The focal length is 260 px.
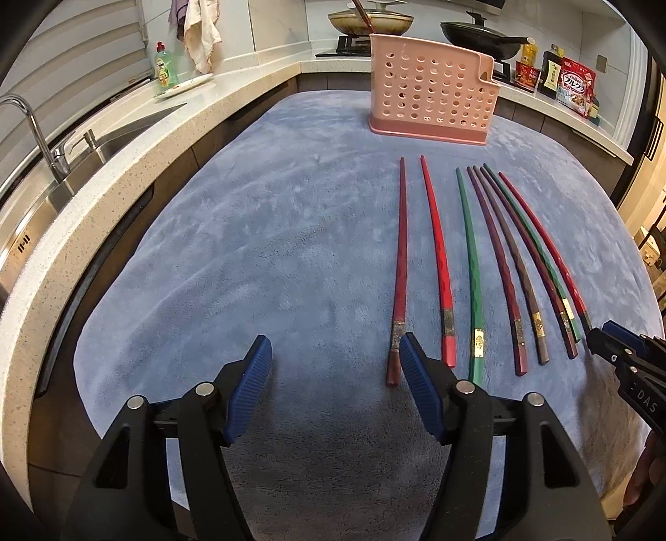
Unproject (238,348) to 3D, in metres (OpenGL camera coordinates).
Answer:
(-0.060, -0.049, -0.149)

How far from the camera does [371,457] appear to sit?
109 mm

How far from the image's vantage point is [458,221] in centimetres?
20.9

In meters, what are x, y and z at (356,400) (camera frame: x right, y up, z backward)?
(0.013, -0.073, -0.129)

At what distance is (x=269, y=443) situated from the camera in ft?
0.376

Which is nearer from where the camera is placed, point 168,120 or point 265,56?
point 168,120

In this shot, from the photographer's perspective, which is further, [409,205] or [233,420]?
[409,205]

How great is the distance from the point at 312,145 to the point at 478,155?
0.229 meters

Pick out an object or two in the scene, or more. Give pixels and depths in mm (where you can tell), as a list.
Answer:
- dark red chopstick [399, 266]: 181 mm
- sink [45, 199]

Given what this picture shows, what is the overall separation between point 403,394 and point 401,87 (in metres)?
0.335

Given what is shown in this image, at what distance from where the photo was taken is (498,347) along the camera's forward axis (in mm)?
141

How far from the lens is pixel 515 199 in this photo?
0.233 meters

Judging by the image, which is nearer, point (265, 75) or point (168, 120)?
point (168, 120)

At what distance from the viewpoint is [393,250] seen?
0.625 ft

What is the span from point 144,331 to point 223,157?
0.246 metres

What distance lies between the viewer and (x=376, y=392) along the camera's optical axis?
0.132 meters

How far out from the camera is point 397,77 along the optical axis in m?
0.247

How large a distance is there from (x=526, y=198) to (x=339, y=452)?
319 mm
